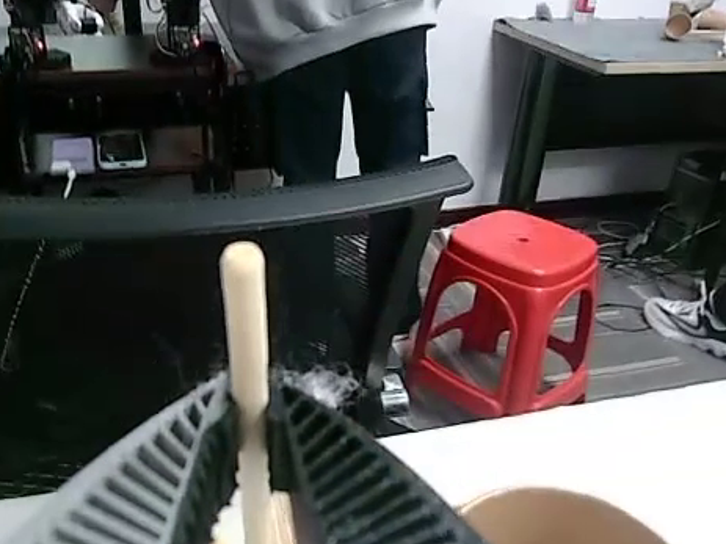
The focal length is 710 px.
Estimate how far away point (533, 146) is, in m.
2.289
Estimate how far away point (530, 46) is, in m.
2.096
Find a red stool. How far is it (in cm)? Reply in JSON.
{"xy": [526, 264], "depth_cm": 137.9}
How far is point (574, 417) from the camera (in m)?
0.484
